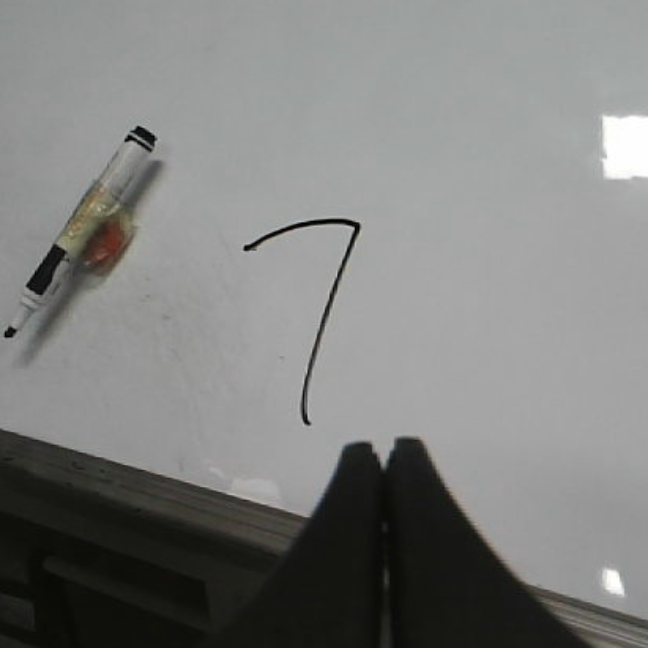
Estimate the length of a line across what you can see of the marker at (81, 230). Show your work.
Real size: about 13.6 cm
Opposite edges: (8, 336), (151, 132)
Size in the image = sqrt((151 - 8)^2 + (336 - 132)^2) = 249 px
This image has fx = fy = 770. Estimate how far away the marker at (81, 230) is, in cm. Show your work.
Depth = focal length * real size / size in the image = 770 * 13.6 / 249 = 42.1 cm
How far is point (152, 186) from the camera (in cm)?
44.8
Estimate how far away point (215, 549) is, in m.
0.37
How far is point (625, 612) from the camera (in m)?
0.29
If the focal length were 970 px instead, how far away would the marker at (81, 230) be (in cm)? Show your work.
Depth = focal length * real size / size in the image = 970 * 13.6 / 249 = 53.0 cm
